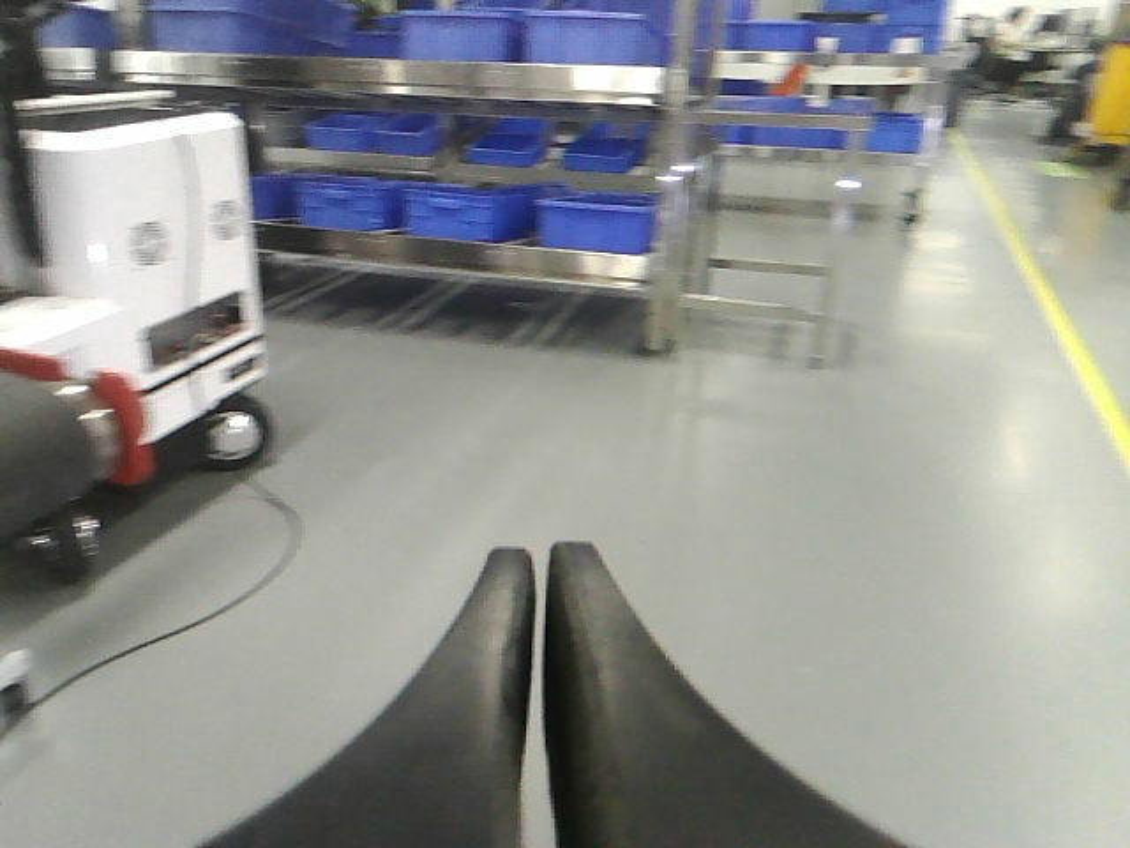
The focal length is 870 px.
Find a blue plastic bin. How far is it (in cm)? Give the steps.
Pixel: (574, 221)
Edge pixels: (538, 219), (654, 225)
Apparent size = √((654 − 538)² + (225 − 219)²) = 116 px
Real size ≈ 36.8 cm
Distance = focal length × real size ÷ apparent size = 870 × 36.8 ÷ 116 = 276.0 cm
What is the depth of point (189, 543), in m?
1.876
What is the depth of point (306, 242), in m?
3.107
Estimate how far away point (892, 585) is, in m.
1.739
